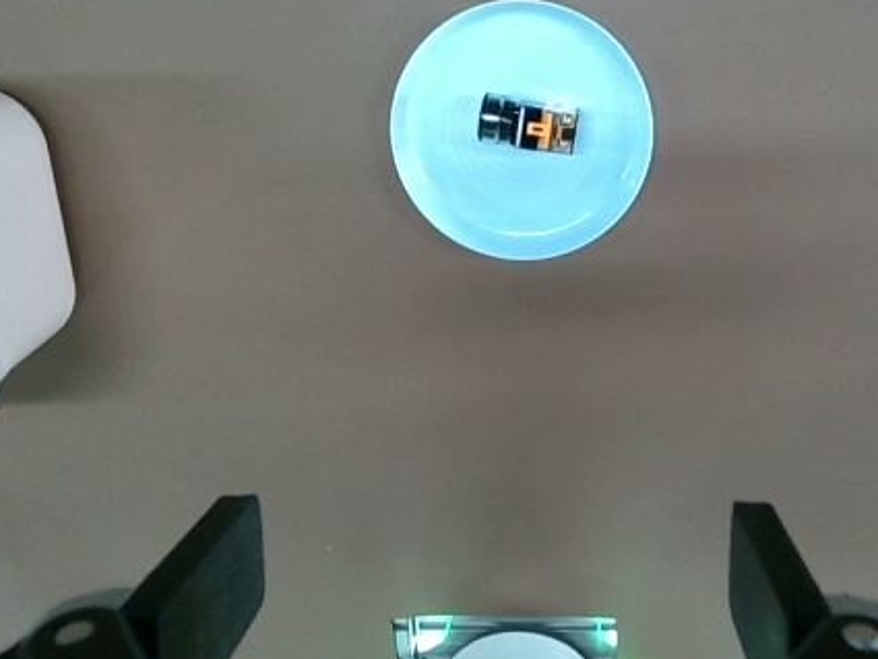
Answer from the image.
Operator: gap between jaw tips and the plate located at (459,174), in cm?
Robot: Close to 44.0 centimetres.
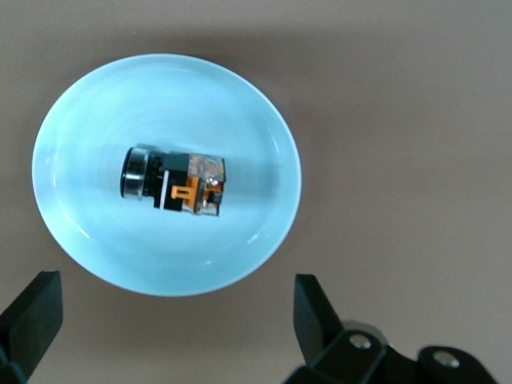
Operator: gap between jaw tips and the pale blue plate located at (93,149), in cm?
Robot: Close to 14.7 centimetres.
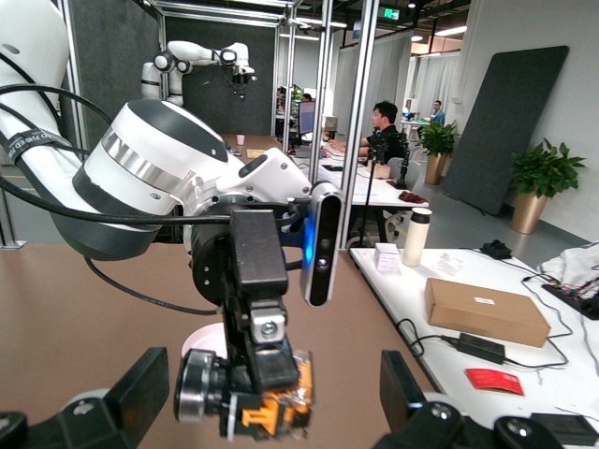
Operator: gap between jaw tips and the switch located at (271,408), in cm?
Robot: Close to 10.5 centimetres.
